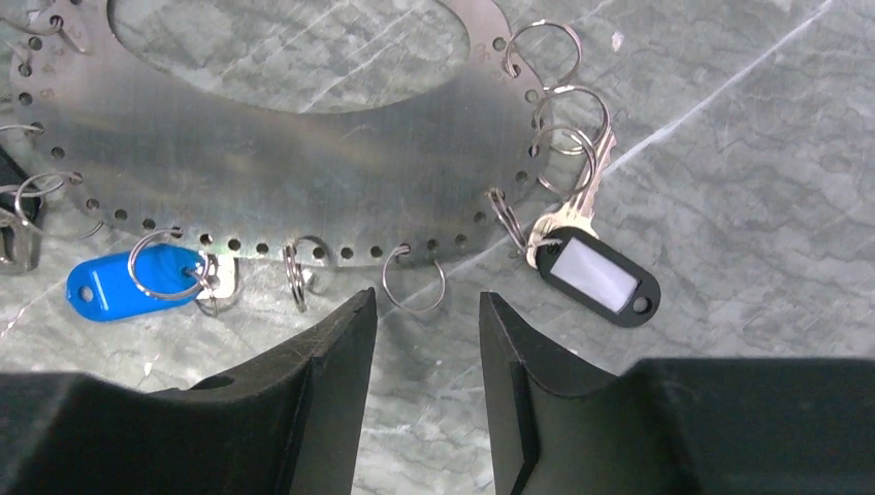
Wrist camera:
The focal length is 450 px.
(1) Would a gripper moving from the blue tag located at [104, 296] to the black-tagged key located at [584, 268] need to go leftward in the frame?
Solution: no
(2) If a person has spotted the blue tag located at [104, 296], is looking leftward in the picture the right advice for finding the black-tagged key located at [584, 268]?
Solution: no
